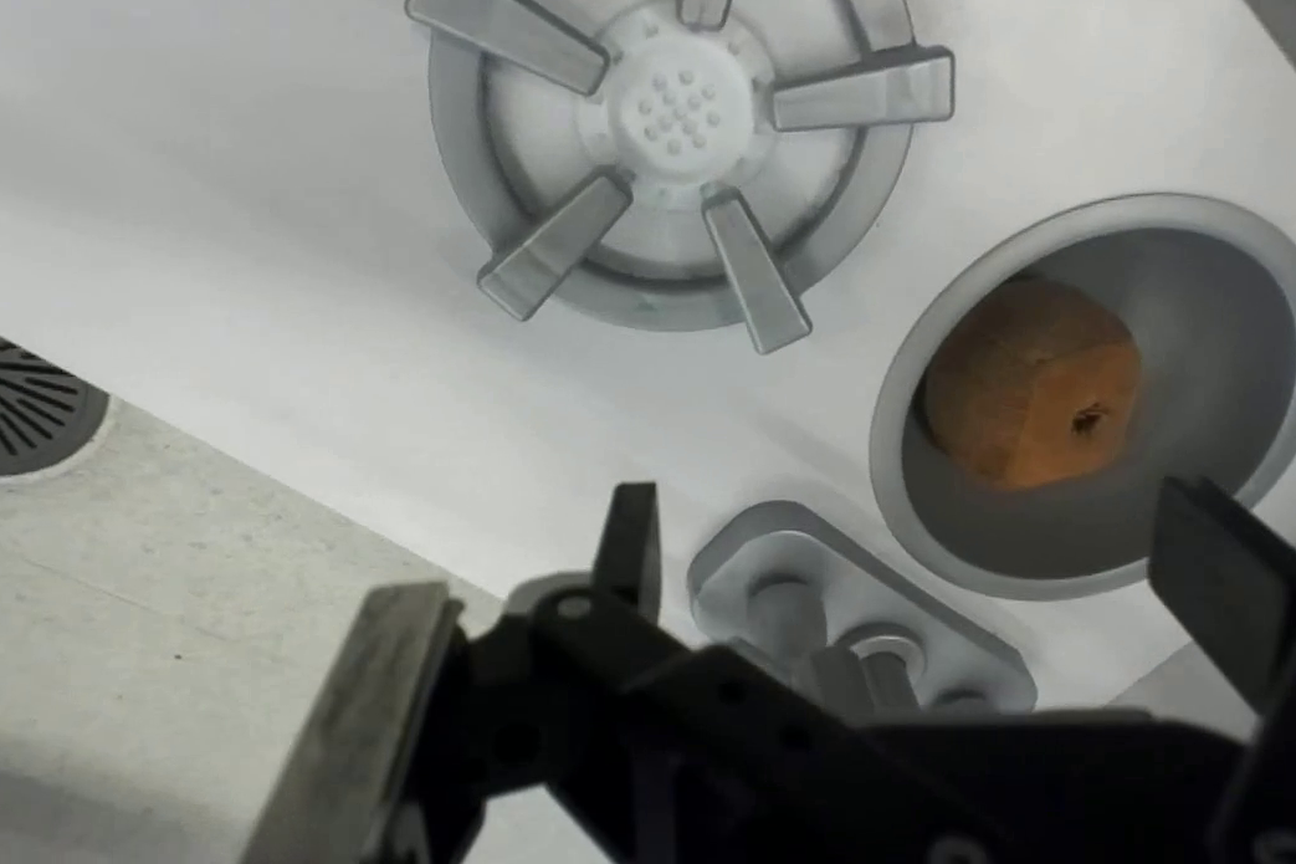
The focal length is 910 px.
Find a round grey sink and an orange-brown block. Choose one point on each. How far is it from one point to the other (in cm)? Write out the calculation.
Round grey sink: at (1219, 330), depth: about 34.9 cm
Orange-brown block: at (1046, 390), depth: about 33.3 cm
Gap in the image plane: about 7.5 cm
Depth gap = 34.9 - 33.3 = 1.6 cm
Straight-line distance = sqrt(gap in the image plane^2 + depth gap^2) = sqrt(7.5^2 + 1.6^2) = 7.7 cm
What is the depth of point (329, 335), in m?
0.297
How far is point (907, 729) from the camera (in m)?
0.090
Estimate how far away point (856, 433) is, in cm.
33.7
